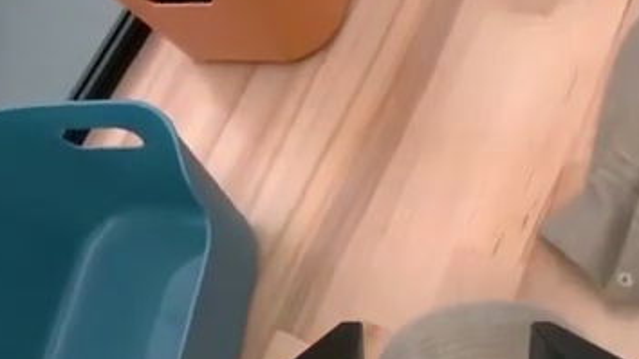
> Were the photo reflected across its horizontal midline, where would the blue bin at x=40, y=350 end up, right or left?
left
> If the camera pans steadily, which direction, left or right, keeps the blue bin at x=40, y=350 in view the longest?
left
